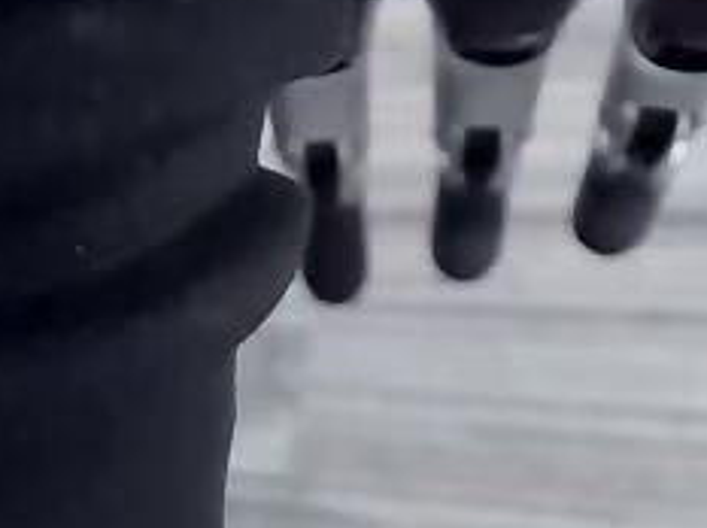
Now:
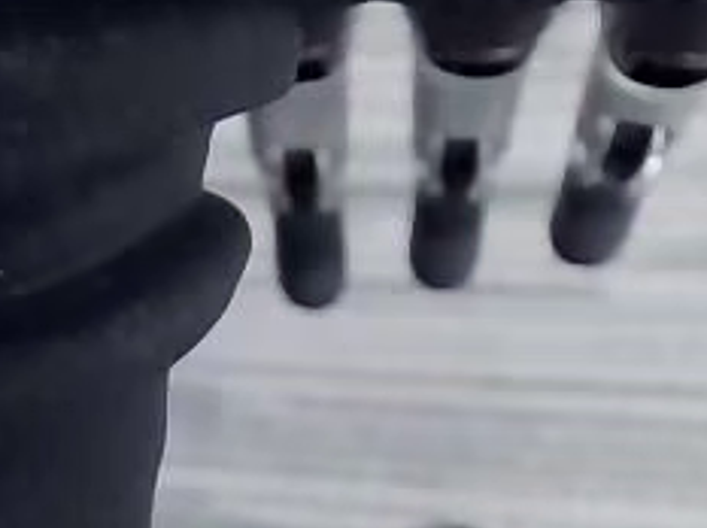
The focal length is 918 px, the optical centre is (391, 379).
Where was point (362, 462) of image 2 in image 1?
[543, 493]
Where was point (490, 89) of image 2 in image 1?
moved
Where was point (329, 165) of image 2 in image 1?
moved
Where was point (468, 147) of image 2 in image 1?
moved
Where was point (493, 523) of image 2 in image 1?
out of view
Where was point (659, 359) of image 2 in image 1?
out of view
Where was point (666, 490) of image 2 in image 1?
out of view
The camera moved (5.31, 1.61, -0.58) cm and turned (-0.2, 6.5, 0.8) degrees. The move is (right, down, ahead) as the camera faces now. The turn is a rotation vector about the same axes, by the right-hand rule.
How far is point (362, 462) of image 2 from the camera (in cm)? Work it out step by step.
Match in image 1: (543, 493)
Lens distortion: small
With the camera's turn undone = (543, 493) rotated by (0.2, -6.5, -0.8) degrees = (439, 487)
Shift in x = 439 − 362 = 77 px
Pixels from centre = 439 − 391 = 48 px
Depth = (focal length × move right − pixels from centre × move ahead) / shift = (918 × 5.31 − 48 × (-0.58)) / 77 = (4874.58 − (-27.84)) / 77 = 4902.42 / 77 = 63.7 cm
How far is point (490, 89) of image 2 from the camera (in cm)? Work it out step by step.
Match in image 1: it moved, so can't triangulate
Depth ≈ 13.8 cm
